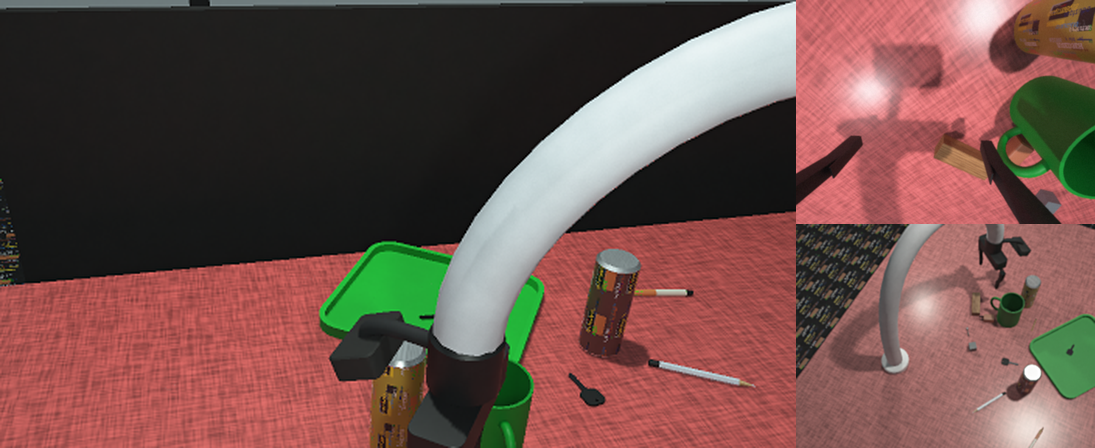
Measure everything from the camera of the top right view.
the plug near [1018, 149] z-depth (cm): 20.8
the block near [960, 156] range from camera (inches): 8.4
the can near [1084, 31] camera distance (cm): 8.1
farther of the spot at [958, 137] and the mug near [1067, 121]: spot at [958, 137]
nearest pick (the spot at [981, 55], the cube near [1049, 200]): spot at [981, 55]
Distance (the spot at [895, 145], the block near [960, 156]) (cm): 10.1
